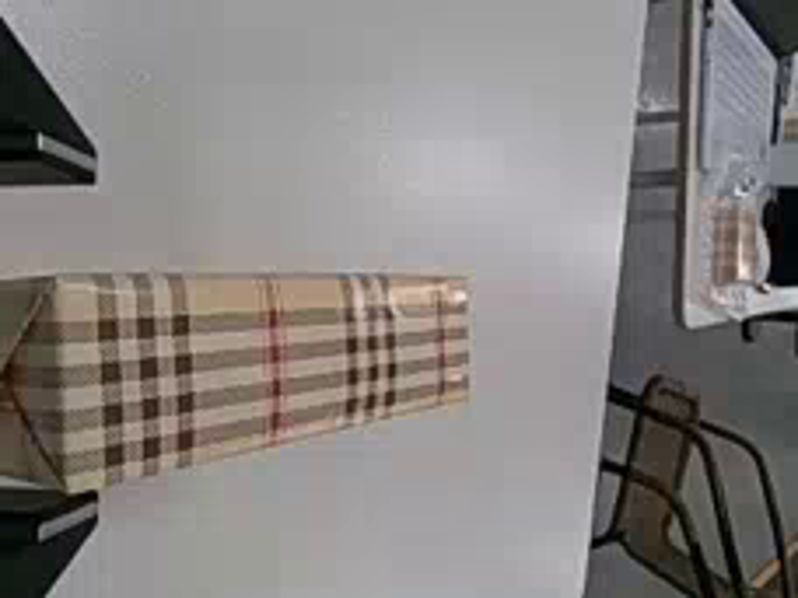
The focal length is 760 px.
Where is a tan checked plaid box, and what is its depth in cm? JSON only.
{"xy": [75, 379], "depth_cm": 10.4}
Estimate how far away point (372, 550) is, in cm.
33.0
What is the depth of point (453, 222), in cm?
35.8
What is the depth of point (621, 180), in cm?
51.6
